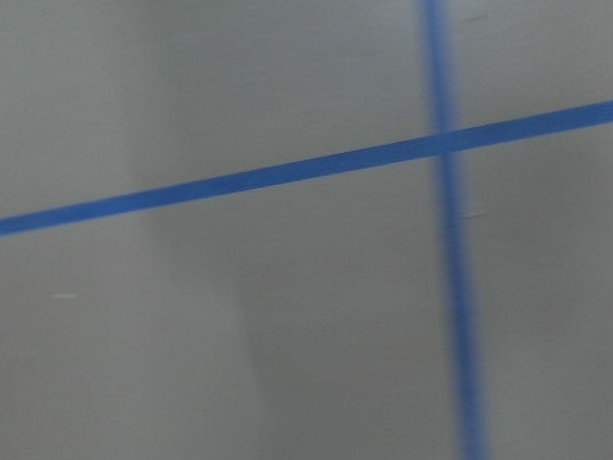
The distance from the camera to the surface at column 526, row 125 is 9.9 inches.
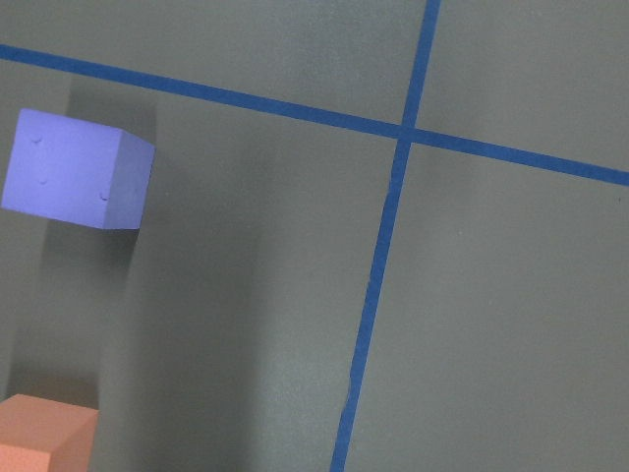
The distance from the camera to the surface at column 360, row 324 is 12.9 inches.
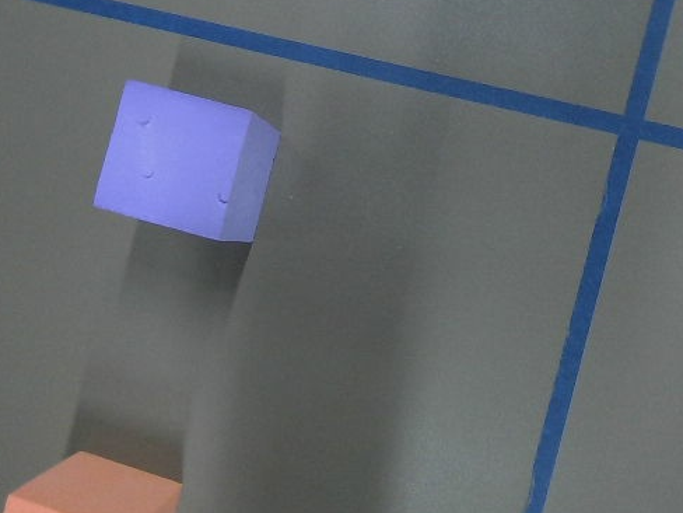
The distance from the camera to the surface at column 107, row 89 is 13.9 inches.
